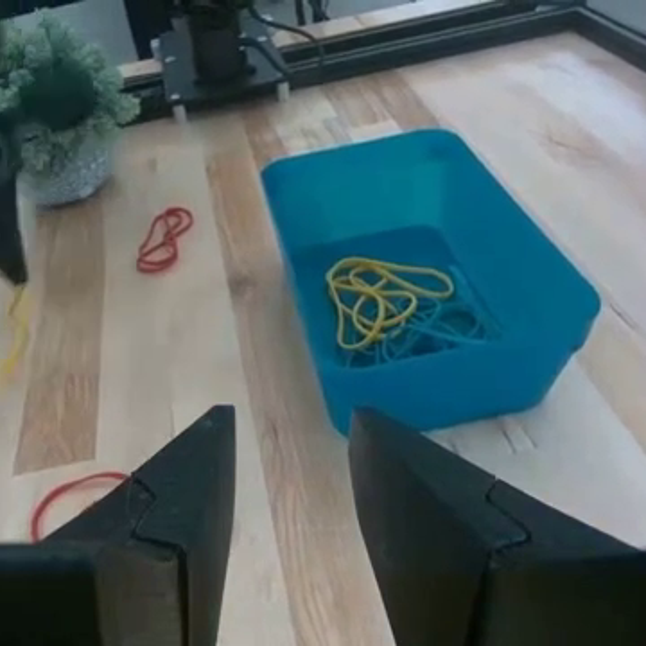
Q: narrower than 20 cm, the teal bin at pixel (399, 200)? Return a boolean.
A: true
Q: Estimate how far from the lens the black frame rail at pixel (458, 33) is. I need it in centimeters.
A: The camera is 60.4 cm from the black frame rail at pixel (458, 33).
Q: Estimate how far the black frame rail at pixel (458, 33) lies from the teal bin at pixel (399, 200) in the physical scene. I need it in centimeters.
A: roughly 32.3 cm
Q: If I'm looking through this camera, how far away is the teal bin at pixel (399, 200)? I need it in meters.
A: The teal bin at pixel (399, 200) sits about 0.398 m away.
